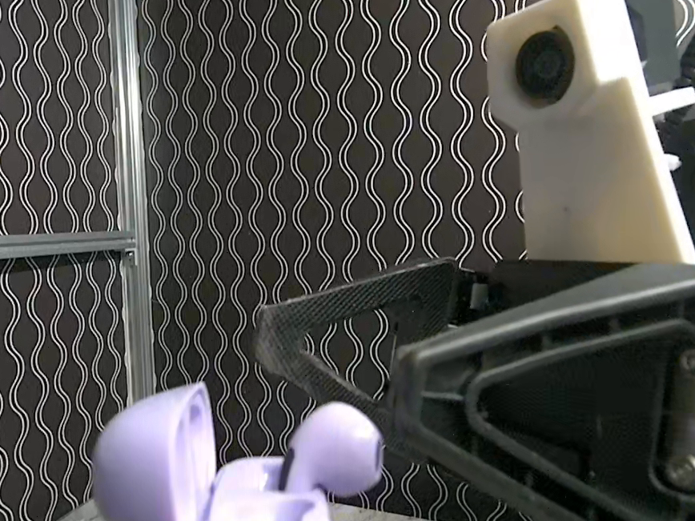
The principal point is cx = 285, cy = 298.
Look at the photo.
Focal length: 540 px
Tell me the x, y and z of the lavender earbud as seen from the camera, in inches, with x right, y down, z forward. (0.4, 1.0, 3.5)
